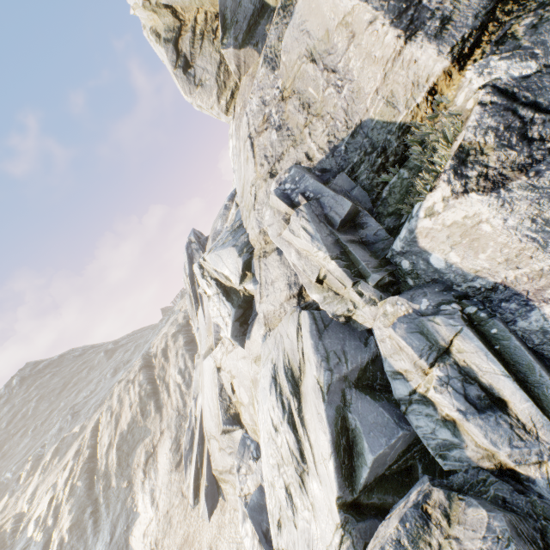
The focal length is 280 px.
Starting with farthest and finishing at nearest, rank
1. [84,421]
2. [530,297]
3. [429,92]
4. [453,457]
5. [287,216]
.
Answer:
[84,421] → [287,216] → [429,92] → [453,457] → [530,297]

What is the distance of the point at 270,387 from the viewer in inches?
320

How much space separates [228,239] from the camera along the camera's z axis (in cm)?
1266

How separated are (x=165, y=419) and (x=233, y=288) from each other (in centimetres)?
1951

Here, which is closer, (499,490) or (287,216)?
(499,490)

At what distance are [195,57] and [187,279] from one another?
539 inches

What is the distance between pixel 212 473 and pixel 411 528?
584 inches

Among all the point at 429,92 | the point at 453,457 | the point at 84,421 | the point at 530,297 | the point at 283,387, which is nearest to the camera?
the point at 530,297

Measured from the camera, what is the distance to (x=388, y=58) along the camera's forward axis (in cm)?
563

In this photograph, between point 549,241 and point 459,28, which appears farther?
point 459,28

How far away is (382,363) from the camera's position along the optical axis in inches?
245

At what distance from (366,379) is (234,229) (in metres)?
9.27

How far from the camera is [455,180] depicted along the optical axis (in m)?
4.52

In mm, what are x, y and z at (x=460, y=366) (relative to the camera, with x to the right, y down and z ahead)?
(2923, 1444, 4340)

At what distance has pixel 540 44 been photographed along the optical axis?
4.06m

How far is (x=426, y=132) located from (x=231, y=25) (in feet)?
32.7

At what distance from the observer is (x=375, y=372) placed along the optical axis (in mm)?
6105

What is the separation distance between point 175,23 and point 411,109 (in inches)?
505

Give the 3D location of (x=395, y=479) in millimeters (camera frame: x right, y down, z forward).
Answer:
(2310, 3922, 5262)

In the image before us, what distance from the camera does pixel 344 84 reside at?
22.4 ft

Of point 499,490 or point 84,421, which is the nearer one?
point 499,490

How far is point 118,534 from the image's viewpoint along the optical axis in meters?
19.8

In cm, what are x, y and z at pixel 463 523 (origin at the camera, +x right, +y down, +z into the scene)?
(242, 320, 354)
